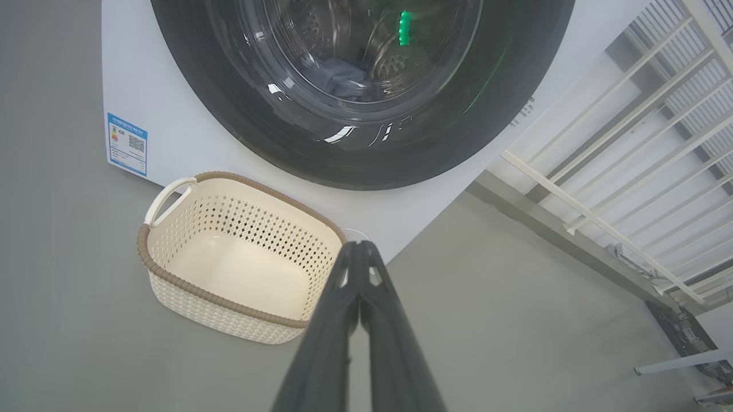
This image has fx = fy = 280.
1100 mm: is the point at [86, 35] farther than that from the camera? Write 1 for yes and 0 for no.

0

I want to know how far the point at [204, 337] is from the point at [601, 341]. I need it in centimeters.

about 135.1 cm

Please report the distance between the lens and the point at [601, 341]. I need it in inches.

about 40.9 in

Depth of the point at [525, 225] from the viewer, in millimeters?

about 1464 mm

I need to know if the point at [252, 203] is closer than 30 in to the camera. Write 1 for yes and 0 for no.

1

